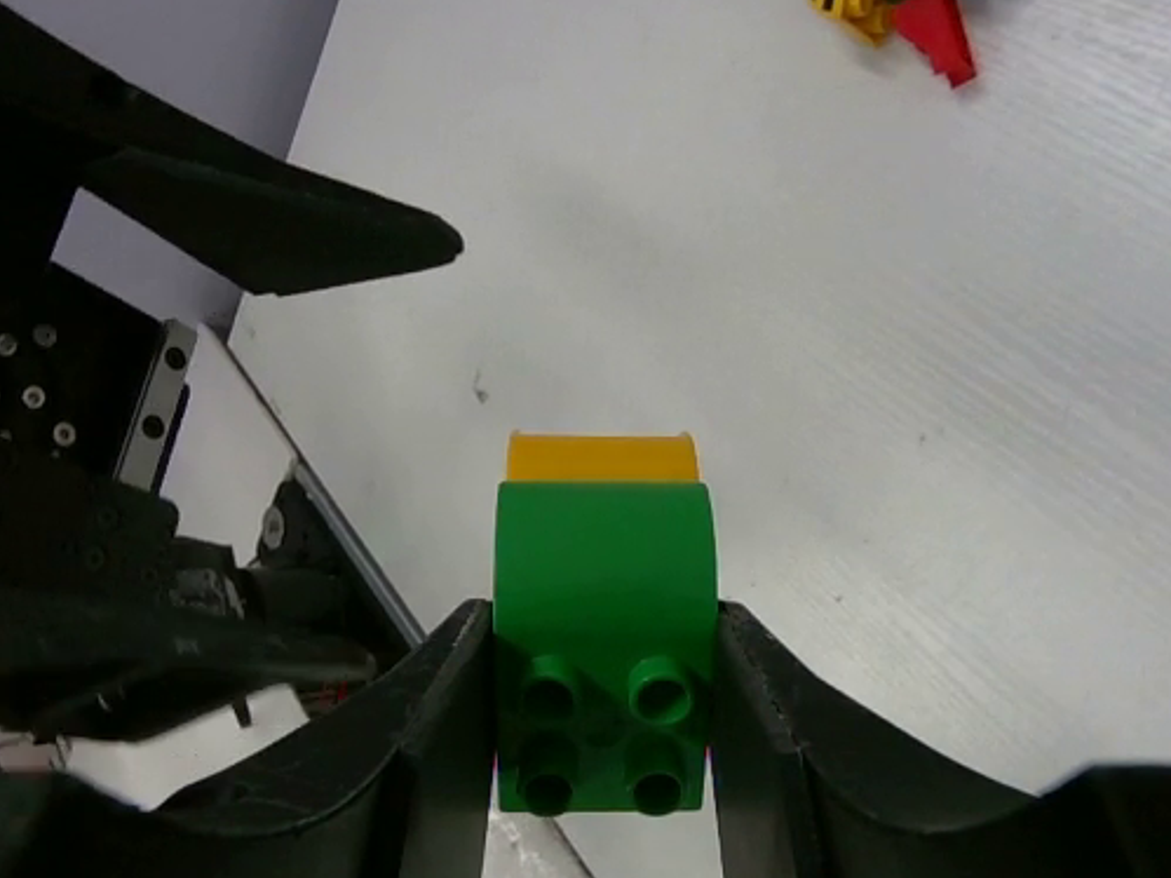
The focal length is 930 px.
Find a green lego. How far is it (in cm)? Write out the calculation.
Position in the image: (606, 604)
Opposite edges: (605, 484), (605, 808)
Size in the image = 808 - 484 = 324 px
True size ≈ 4.8 cm
Depth = focal length · true size / size in the image = 930 · 4.8 / 324 = 13.8 cm
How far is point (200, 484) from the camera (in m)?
0.738
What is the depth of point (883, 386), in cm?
34.4
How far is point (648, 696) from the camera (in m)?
0.132
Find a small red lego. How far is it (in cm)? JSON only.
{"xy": [925, 17], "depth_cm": 31.9}
